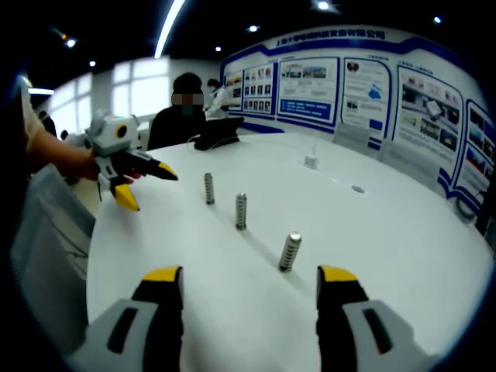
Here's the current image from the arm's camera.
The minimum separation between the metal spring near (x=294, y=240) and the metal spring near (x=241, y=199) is 0.080 m.
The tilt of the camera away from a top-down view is 62 degrees.
